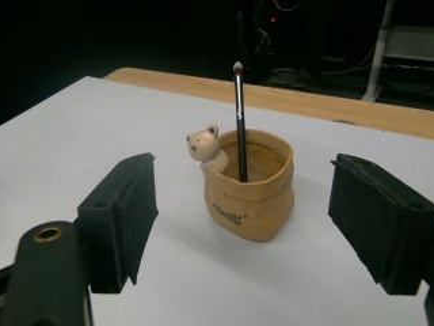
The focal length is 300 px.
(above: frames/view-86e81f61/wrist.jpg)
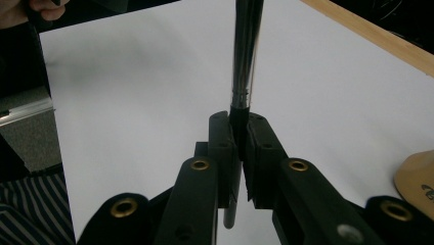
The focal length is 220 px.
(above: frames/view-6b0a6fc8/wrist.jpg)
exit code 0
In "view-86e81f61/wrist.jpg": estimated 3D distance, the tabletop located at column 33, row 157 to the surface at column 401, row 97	1.78 m
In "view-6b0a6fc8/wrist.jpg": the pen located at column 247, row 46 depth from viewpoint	0.07 m
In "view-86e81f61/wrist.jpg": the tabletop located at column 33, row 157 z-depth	0.44 m
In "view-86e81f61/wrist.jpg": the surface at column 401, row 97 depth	1.61 m
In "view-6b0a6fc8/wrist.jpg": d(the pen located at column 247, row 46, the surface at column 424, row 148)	0.30 m
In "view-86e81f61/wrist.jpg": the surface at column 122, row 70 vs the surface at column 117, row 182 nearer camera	the surface at column 117, row 182
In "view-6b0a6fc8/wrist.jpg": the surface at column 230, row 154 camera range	0.08 m
